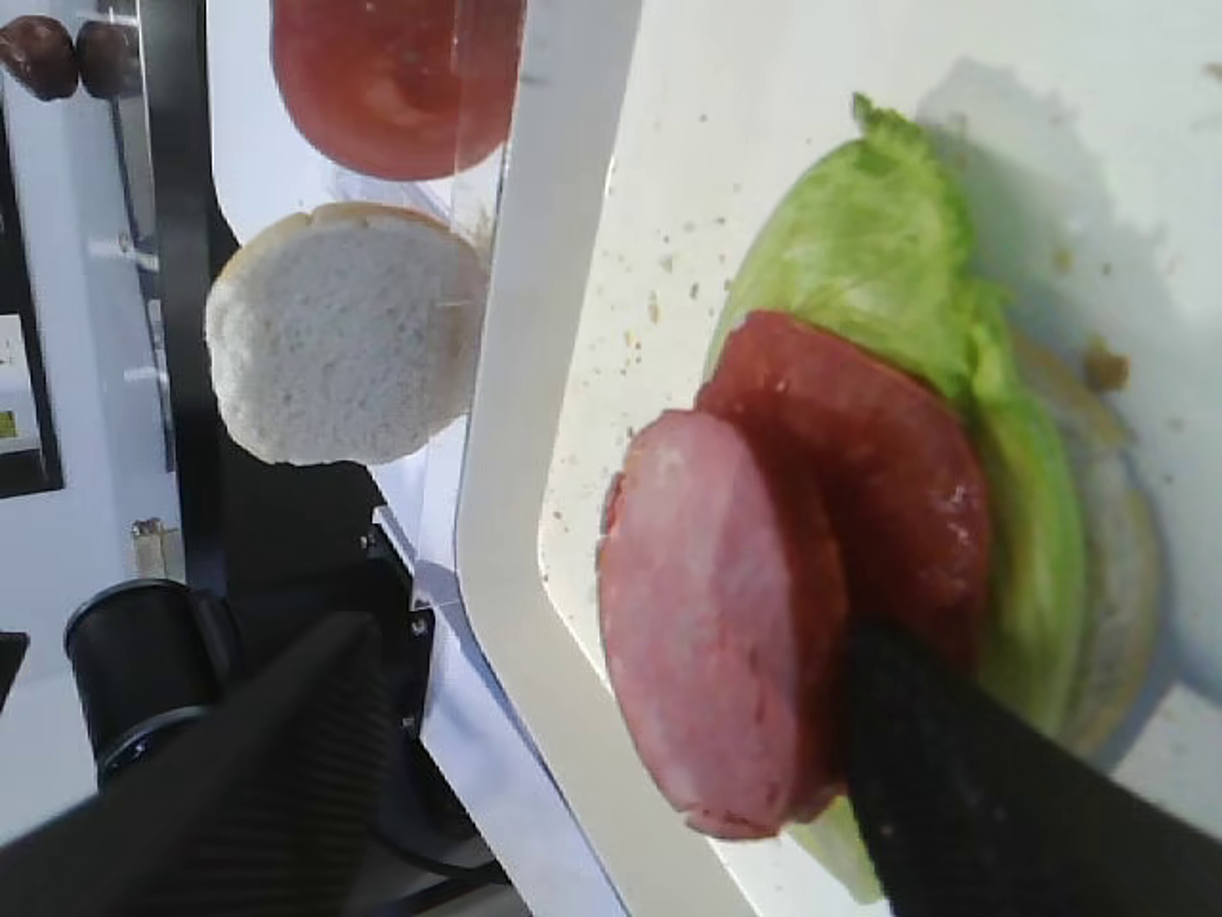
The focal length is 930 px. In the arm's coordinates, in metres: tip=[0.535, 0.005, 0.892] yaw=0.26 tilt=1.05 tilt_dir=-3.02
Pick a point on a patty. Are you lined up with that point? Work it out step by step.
Patty: at (715, 610)
Spot straight below the gripper: (679, 603)
Offset right in the image ~ 0.008 m
Offset up in the image ~ 0.002 m
Image right, in the arm's axes = (cos(yaw), sin(yaw)) = (cos(0.26), sin(0.26)) = (0.966, 0.257)
Image up, in the arm's axes = (-sin(yaw), cos(yaw)) = (-0.257, 0.966)
Move = offset right * image right + offset up * image up = 0.008 * (0.966, 0.257) + 0.002 * (-0.257, 0.966) = (0.007, 0.004) m
New position = tip + move = (0.535, 0.005) + (0.007, 0.004) = (0.542, 0.009) m
Distance to move = sqrt(0.007**2 + 0.004**2) = 0.008 m
Lined up (within 0.02 m)? 0.008 < 0.02, so yes
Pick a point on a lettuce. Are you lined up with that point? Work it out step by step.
Lettuce: at (900, 249)
Spot straight below the gripper: (679, 603)
Offset right in the image ~ 0.000 m
Offset up in the image ~ 0.048 m
Image right, in the arm's axes = (cos(yaw), sin(yaw)) = (cos(0.26), sin(0.26)) = (0.966, 0.257)
Image up, in the arm's axes = (-sin(yaw), cos(yaw)) = (-0.257, 0.966)
Move = offset right * image right + offset up * image up = 0.000 * (0.966, 0.257) + 0.048 * (-0.257, 0.966) = (-0.012, 0.046) m
New position = tip + move = (0.535, 0.005) + (-0.012, 0.046) = (0.523, 0.051) m
Distance to move = sqrt((-0.012)**2 + 0.046**2) = 0.048 m
Lined up (within 0.02 m)? 0.048 >= 0.02, so no
